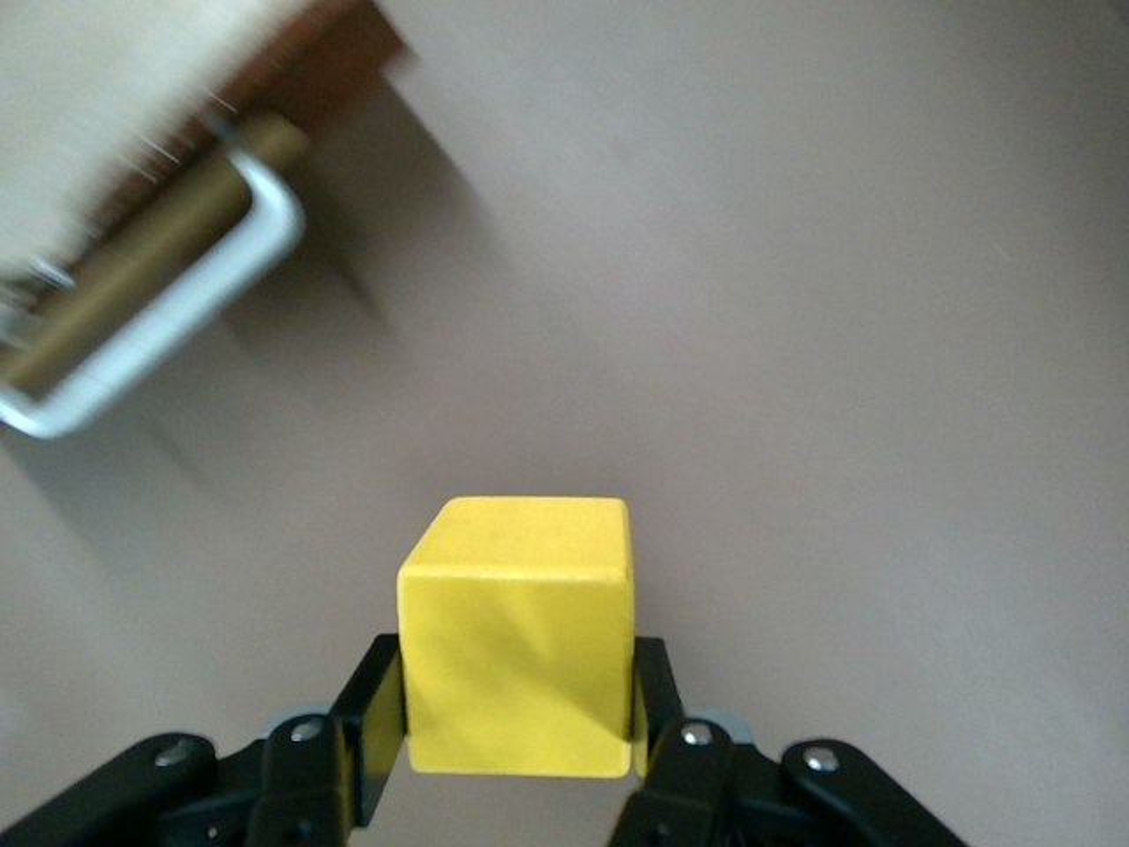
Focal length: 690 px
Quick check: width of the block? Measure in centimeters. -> 4.8 centimeters
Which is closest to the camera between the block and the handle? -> the block
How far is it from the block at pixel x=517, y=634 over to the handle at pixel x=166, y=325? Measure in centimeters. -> 24.4 centimeters
